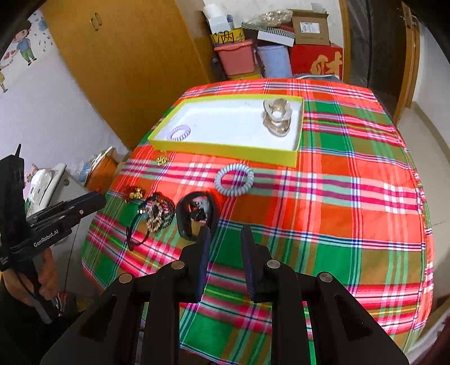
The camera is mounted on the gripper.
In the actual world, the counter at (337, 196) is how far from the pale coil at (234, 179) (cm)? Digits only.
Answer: 14.3
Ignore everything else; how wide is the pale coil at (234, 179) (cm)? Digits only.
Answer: 5.5
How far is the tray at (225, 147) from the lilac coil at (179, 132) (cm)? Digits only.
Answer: 14.8
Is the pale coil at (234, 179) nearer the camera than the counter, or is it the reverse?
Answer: counter
